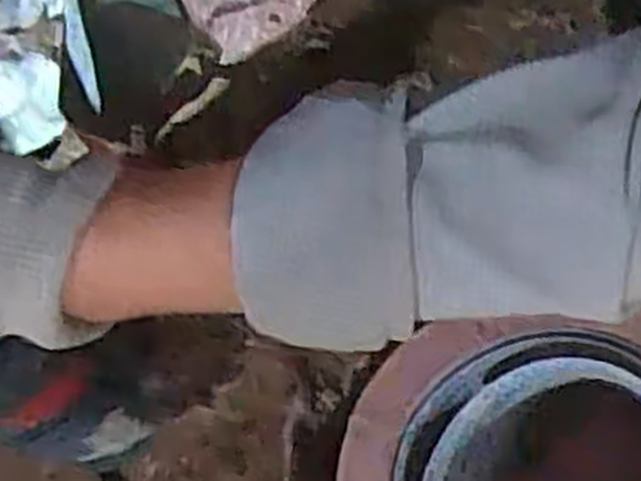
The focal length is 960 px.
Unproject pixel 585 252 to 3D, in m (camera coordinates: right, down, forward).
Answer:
(0.075, 0.004, 0.262)

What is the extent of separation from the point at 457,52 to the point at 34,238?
0.418 metres

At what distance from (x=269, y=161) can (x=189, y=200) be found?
31mm

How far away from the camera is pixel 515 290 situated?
0.270 m

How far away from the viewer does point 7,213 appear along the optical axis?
266mm

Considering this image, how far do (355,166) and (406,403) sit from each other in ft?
0.574

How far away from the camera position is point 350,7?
0.643 metres

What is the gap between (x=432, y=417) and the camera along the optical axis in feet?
1.367

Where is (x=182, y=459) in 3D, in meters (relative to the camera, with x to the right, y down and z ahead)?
(-0.071, 0.116, 0.522)

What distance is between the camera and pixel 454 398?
417 millimetres

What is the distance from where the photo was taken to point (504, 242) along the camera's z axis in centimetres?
26.4

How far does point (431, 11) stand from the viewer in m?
0.635

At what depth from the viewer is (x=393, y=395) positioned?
1.366ft

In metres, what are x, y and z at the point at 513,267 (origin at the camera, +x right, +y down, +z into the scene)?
(0.055, 0.008, 0.267)

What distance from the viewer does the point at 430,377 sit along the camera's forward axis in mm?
417
